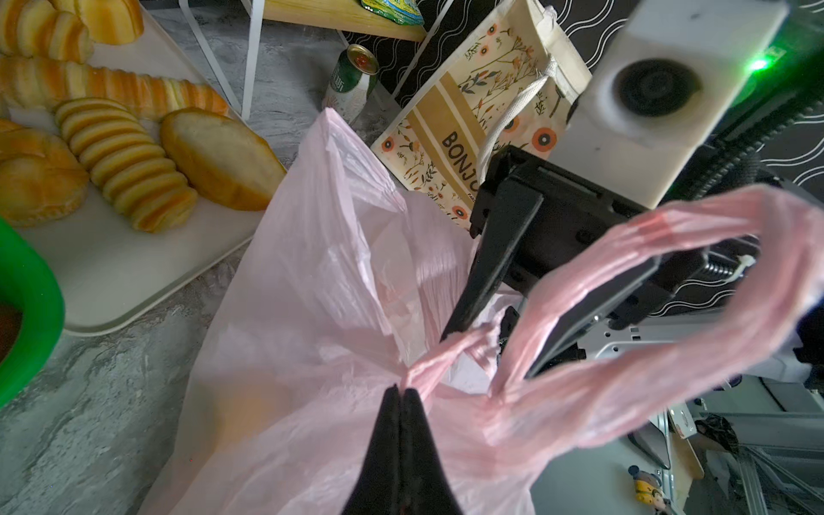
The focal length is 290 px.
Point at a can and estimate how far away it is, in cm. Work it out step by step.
Position in the image: (353, 79)
Opposite edges: (332, 73), (370, 92)
Apparent size = √((370 - 332)² + (92 - 73)²) = 42 px
True size ≈ 6.3 cm
Depth = focal length · true size / apparent size = 290 · 6.3 / 42 = 43.5 cm
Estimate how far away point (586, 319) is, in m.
0.110
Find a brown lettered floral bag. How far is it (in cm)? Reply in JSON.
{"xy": [427, 147], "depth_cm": 48.4}
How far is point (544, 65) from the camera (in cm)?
33.3
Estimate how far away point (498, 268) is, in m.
0.125
